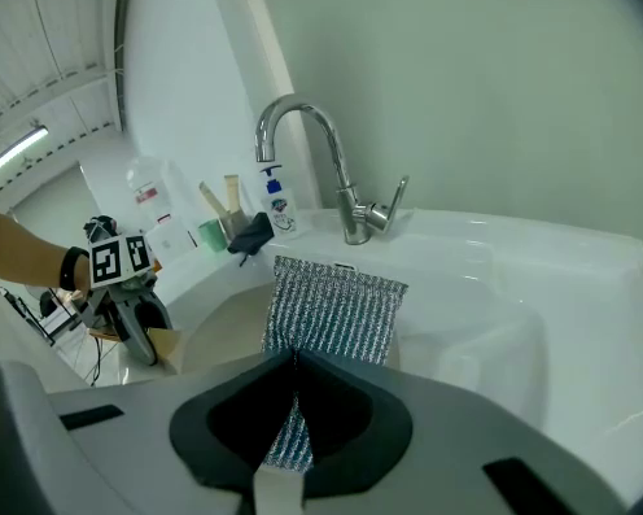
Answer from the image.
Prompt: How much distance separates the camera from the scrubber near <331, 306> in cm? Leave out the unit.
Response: 11.9

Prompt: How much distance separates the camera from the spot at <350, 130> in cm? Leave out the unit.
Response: 44.8

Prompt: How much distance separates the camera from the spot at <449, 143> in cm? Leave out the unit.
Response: 33.4

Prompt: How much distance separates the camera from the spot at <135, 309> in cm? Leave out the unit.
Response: 21.1

